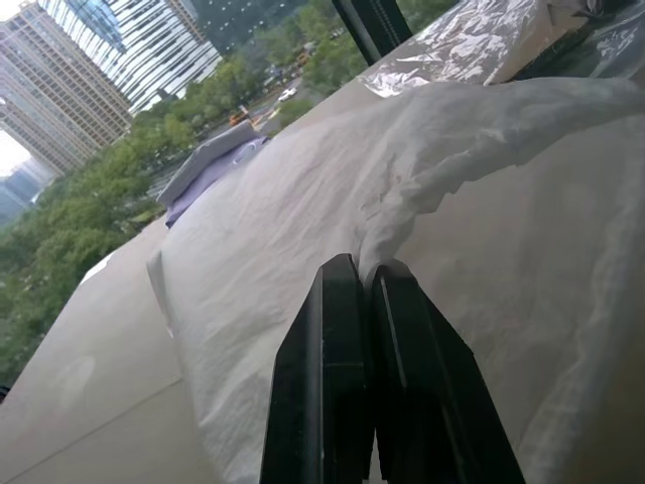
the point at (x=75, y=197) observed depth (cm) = 121.1
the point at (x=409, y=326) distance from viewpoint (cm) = 6.7
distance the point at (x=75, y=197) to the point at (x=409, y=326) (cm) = 138.9
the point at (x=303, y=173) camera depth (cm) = 17.7
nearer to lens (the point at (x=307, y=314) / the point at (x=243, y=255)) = point at (x=307, y=314)
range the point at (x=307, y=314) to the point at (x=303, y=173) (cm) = 11.4
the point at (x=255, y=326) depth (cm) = 12.4
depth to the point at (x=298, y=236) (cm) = 14.6
